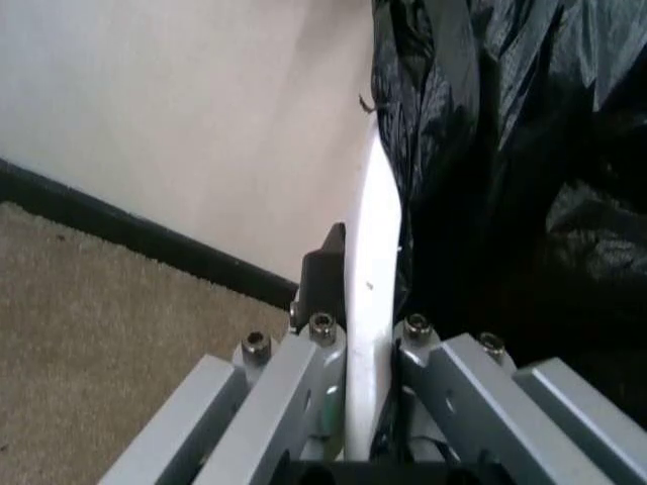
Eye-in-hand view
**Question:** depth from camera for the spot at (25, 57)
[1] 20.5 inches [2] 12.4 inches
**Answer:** [2] 12.4 inches

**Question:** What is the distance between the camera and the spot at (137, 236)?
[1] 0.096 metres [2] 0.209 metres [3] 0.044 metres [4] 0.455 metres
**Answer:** [4] 0.455 metres

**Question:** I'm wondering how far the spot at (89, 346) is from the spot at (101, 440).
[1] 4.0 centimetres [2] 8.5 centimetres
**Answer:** [2] 8.5 centimetres

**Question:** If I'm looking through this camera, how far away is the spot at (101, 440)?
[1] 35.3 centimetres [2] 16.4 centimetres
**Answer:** [1] 35.3 centimetres

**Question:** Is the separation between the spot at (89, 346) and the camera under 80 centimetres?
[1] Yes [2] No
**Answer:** [1] Yes

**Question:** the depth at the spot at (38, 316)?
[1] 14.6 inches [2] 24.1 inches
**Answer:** [1] 14.6 inches

